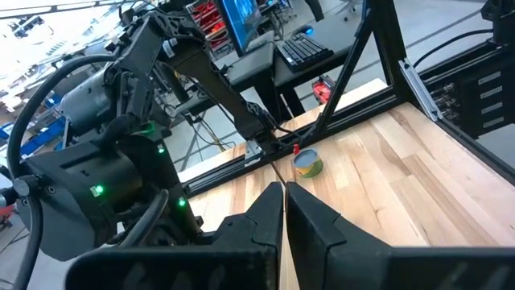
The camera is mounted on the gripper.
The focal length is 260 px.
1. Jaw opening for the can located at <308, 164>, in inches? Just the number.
2
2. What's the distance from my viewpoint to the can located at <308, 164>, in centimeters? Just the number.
59
